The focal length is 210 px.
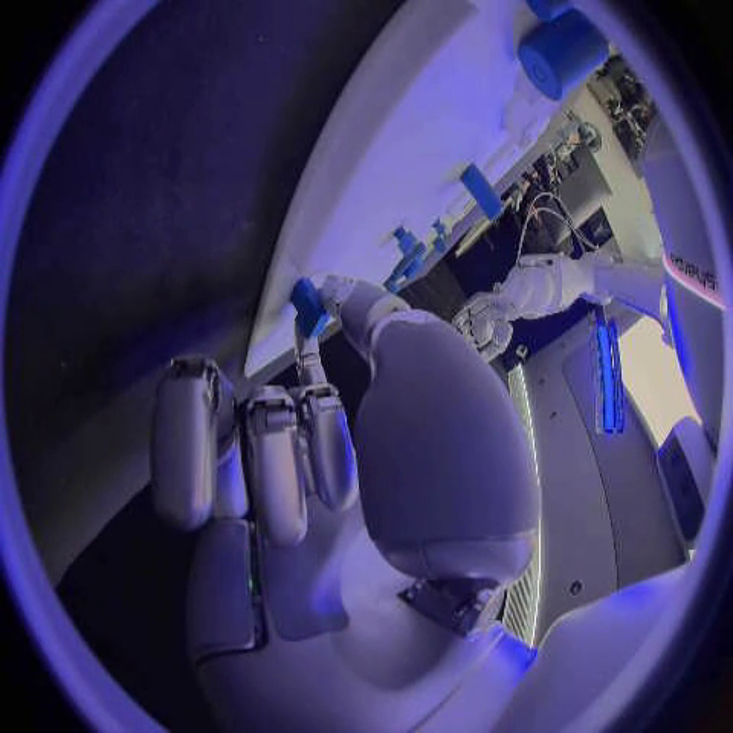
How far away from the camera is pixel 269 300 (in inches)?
4.23

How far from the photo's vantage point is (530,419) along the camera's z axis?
1569mm

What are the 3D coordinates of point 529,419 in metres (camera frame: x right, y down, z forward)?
(1.643, 0.406, 1.581)

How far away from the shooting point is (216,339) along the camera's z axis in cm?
10.1

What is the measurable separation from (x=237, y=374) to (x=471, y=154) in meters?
0.224

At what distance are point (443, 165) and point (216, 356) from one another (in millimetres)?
166

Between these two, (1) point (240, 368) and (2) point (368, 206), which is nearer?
(2) point (368, 206)

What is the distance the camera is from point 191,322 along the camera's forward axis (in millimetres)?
76

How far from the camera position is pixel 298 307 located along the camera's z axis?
0.120 m

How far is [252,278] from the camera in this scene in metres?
0.092

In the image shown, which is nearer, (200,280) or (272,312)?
(200,280)

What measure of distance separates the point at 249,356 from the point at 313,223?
0.341 ft

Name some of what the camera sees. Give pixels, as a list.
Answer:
- board [413, 136]

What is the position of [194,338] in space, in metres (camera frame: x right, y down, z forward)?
(-0.085, -0.012, 0.085)

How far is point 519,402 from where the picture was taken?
1853mm

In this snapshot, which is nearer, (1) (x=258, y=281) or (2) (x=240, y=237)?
(2) (x=240, y=237)

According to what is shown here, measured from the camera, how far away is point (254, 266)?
87mm

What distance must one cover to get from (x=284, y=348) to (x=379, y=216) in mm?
132
